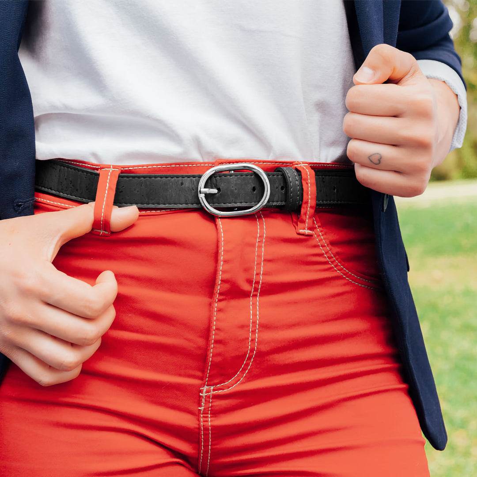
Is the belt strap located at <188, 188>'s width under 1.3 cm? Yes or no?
No

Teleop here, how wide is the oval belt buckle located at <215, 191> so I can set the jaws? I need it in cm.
5.2 cm

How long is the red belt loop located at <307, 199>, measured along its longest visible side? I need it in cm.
5.3 cm

